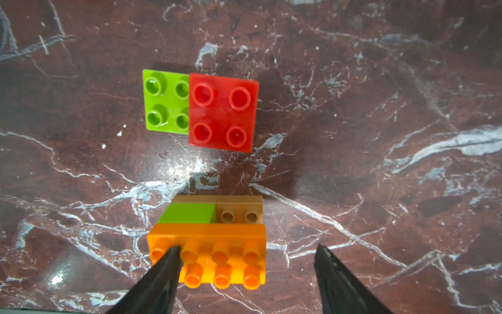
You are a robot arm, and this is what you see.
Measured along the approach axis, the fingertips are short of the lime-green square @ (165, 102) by 39mm.
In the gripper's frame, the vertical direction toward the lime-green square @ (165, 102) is up.
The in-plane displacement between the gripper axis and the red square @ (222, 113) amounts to 12mm left and 67mm up.
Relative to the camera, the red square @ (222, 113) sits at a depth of 82mm.
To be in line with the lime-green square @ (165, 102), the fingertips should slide 47mm left.
